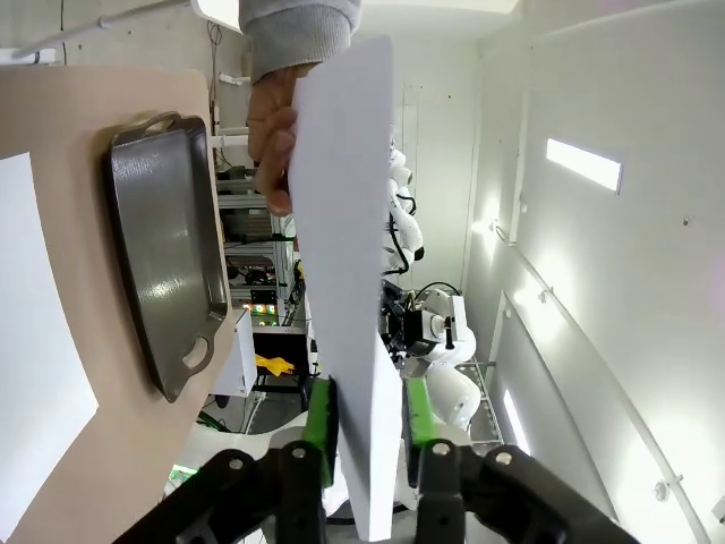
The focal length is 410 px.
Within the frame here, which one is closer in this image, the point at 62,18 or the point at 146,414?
the point at 146,414

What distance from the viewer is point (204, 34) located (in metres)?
2.43

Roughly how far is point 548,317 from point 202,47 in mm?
3426

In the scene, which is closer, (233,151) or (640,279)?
(640,279)

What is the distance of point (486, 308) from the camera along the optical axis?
16.285 ft

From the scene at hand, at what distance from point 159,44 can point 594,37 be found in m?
2.73

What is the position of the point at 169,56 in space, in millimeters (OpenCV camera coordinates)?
(-1134, -1284, 2015)

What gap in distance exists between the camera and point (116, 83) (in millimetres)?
409

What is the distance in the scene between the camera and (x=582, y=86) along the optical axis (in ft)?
7.82

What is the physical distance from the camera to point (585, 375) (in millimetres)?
2506

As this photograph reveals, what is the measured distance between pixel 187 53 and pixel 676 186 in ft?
9.71

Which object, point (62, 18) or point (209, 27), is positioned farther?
point (209, 27)

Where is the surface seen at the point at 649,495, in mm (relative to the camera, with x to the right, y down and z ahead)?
(1571, 1213, 1568)

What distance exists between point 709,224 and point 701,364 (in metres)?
0.64

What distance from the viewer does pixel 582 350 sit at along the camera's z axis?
8.452 feet

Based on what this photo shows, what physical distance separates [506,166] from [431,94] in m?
1.62

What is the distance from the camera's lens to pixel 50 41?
89.4 centimetres

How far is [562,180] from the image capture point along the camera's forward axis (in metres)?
2.89

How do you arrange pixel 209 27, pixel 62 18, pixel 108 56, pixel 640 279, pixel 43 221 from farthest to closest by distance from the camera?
pixel 209 27 → pixel 640 279 → pixel 108 56 → pixel 62 18 → pixel 43 221

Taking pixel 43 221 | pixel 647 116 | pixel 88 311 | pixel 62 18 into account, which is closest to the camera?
pixel 43 221

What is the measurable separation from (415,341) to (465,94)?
5.16 metres

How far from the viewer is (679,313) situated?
1.57m

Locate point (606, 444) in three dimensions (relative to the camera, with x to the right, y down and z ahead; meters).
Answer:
(1.576, 1.103, 2.112)
